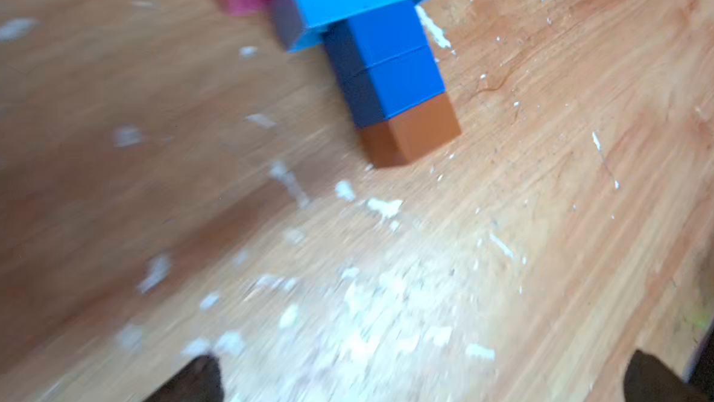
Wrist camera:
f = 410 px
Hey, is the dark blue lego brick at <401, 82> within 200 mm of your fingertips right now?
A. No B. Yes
B. Yes
